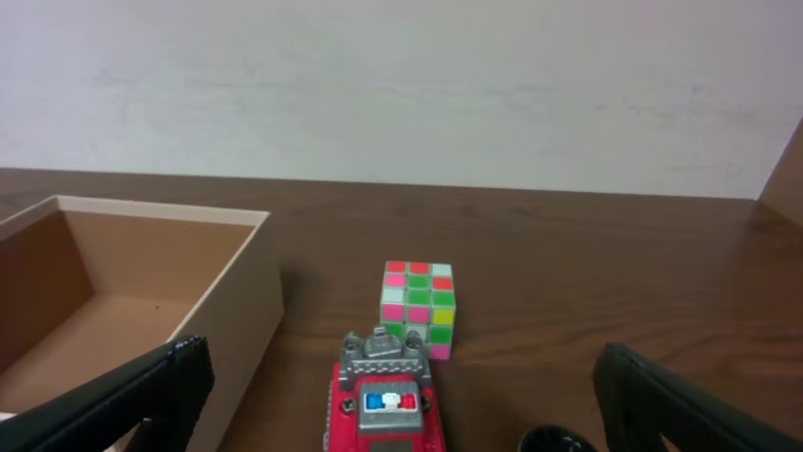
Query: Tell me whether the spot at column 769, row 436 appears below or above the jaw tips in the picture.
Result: below
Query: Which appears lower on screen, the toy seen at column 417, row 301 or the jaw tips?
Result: the jaw tips
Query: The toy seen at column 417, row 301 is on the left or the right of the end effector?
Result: right
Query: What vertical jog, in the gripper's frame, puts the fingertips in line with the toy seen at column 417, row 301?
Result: down 104 mm
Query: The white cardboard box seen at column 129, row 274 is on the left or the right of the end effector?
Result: left
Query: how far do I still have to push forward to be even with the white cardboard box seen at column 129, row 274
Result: around 228 mm
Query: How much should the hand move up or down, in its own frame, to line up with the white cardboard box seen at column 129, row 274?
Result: down 114 mm
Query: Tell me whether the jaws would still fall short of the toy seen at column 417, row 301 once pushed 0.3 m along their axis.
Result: no
